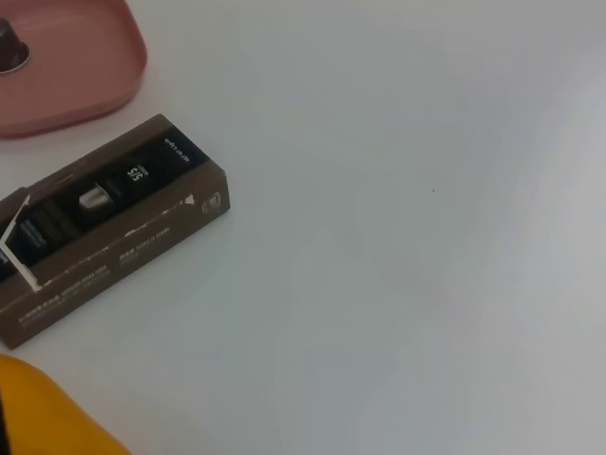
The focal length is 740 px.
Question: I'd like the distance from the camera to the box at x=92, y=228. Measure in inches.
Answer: 16.1 in

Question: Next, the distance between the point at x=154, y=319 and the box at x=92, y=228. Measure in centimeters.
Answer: 6.0 cm

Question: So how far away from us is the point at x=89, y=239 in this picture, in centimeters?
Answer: 40.4 cm

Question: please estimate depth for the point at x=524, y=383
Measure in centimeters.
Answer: 38.4 cm

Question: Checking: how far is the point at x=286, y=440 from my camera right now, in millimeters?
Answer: 366 mm

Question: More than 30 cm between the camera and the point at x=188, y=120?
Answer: yes

